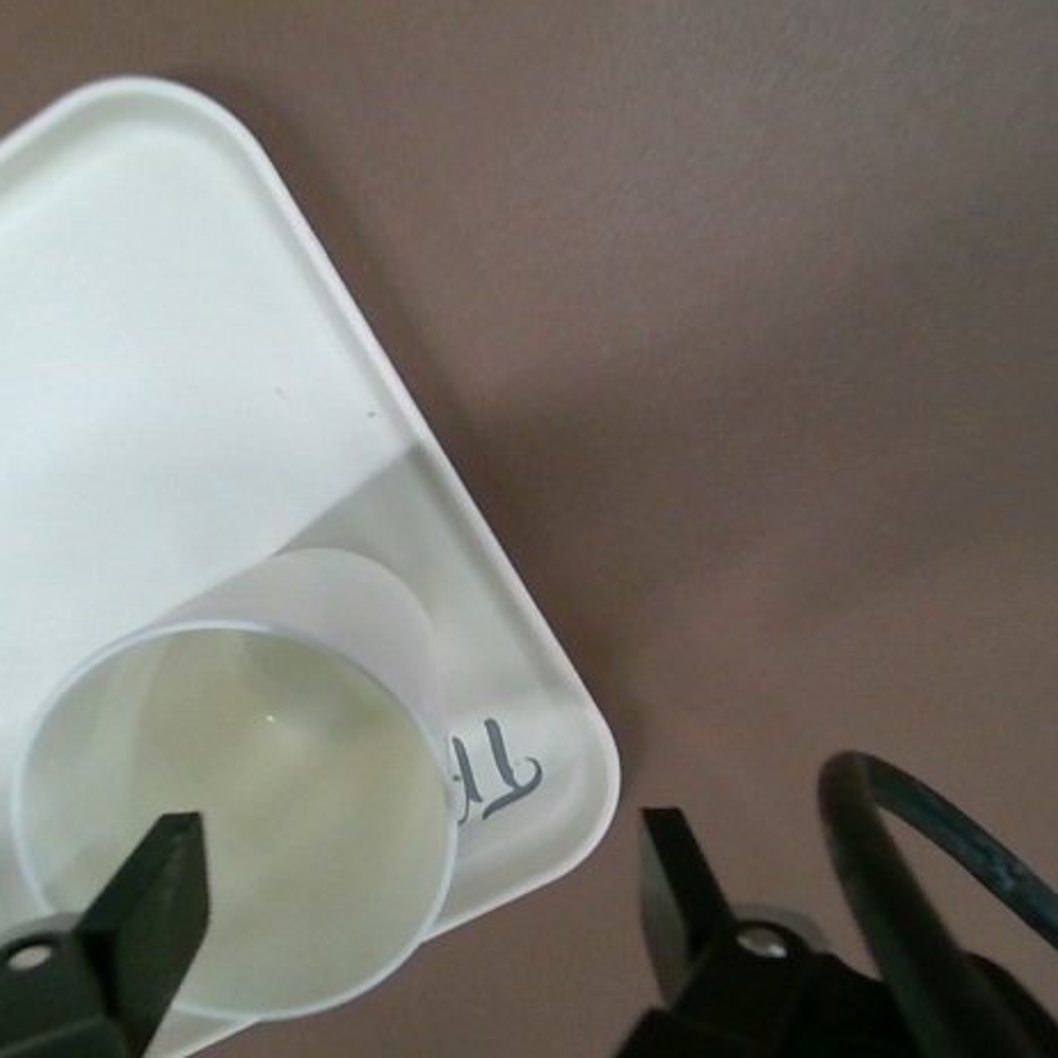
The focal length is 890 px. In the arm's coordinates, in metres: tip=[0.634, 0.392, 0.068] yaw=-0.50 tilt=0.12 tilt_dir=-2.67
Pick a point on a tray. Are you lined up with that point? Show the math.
Tray: at (94, 382)
Where the gripper would land: (421, 827)
Offset right in the picture: about -0.086 m
Offset up in the picture: about 0.078 m
Picture right, in the arm's axes = (cos(yaw), sin(yaw)) = (cos(-0.50), sin(-0.50)) = (0.878, -0.479)
Picture up, in the arm's axes = (-sin(yaw), cos(yaw)) = (0.479, 0.878)
Move = offset right * picture right + offset up * picture up = -0.086 * (0.878, -0.479) + 0.078 * (0.479, 0.878) = (-0.038, 0.110) m
Target = tip + move = (0.634, 0.392) + (-0.038, 0.110) = (0.596, 0.502) m
Length of the move = sqrt((-0.038)^2 + 0.110^2) = 0.116 m
Lined up (within 0.02 m)? 0.116 >= 0.02, so no
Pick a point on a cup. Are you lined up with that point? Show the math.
Cup: at (273, 709)
Where the gripper would land: (421, 827)
Offset right in the picture: about -0.047 m
Offset up in the picture: about -0.006 m (measured in the arm's xy plane; from this camera angle, the point appears above the landing spot)
Picture right, in the arm's axes = (cos(yaw), sin(yaw)) = (cos(-0.50), sin(-0.50)) = (0.878, -0.479)
Picture up, in the arm's axes = (-sin(yaw), cos(yaw)) = (0.479, 0.878)
Move = offset right * picture right + offset up * picture up = -0.047 * (0.878, -0.479) + (-0.006) * (0.479, 0.878) = (-0.044, 0.017) m
Target = tip + move = (0.634, 0.392) + (-0.044, 0.017) = (0.590, 0.409) m
Length of the move = sqrt((-0.044)^2 + 0.017^2) = 0.047 m
Lined up (within 0.02 m)? 0.047 >= 0.02, so no
